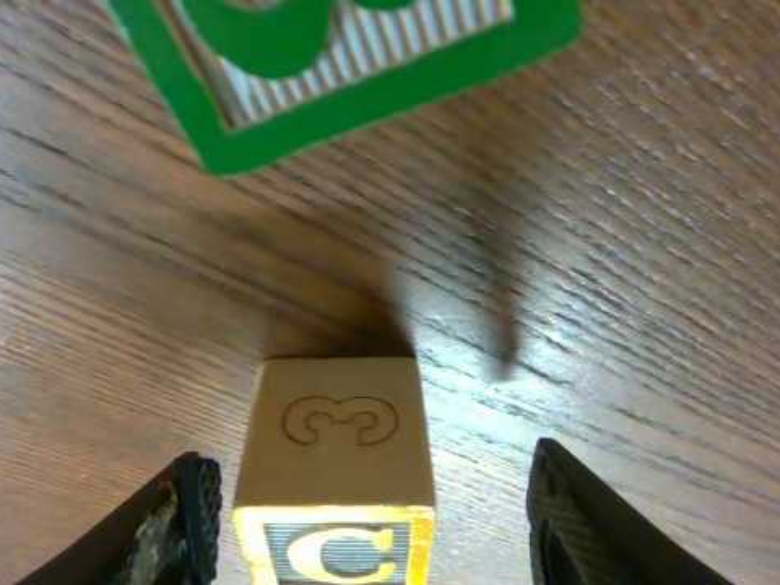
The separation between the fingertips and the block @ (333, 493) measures 2.2 cm.
